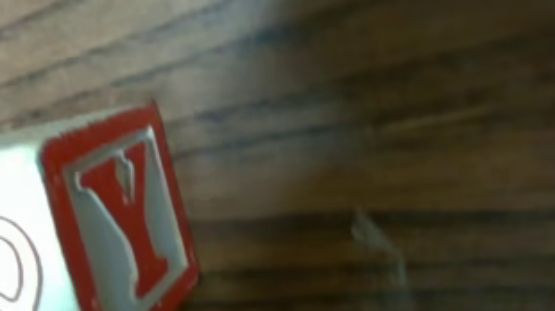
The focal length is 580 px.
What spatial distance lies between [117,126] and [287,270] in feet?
0.110

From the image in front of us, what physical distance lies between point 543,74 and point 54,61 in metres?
0.069

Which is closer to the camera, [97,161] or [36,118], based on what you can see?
[97,161]

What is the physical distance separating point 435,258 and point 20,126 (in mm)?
69

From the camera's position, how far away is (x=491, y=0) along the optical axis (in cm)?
7.2

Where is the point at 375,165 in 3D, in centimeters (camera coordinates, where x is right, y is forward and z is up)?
(1.3, 8.1, -0.1)

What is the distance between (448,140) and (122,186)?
0.042 metres

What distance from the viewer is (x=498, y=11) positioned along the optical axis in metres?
0.072

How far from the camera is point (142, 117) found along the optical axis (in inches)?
3.23

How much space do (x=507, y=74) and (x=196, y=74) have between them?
41mm

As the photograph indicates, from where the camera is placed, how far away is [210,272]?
0.303ft

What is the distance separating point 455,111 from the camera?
76 millimetres

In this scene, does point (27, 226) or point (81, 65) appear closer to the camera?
point (27, 226)

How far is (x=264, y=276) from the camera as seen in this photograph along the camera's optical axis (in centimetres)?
9.0

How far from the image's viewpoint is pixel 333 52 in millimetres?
79

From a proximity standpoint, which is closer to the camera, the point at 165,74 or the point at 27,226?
the point at 27,226

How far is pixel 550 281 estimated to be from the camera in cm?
7.9

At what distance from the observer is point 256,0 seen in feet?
0.260

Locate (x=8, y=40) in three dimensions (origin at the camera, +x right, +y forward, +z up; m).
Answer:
(-0.045, 0.092, 0.019)

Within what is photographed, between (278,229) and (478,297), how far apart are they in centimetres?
2.8

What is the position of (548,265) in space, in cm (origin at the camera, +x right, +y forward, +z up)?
(3.3, 7.8, -1.4)
